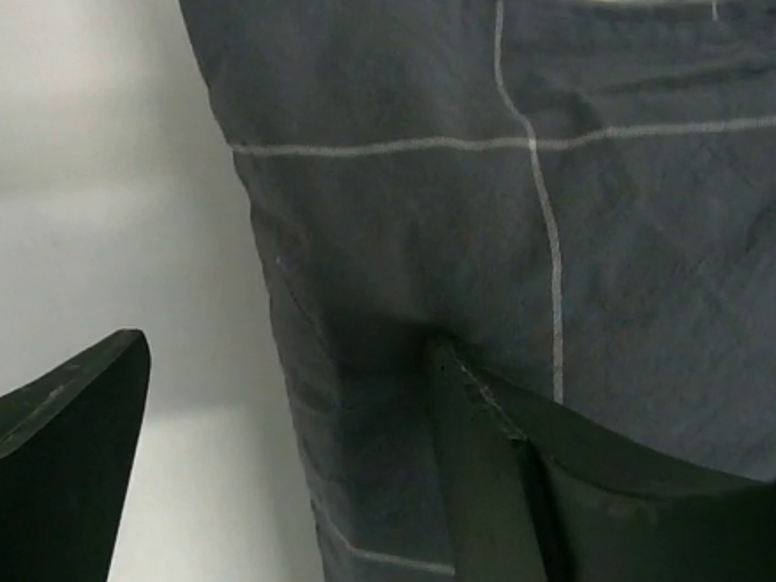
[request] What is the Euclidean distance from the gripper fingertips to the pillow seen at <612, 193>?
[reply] It's 3.4 in.
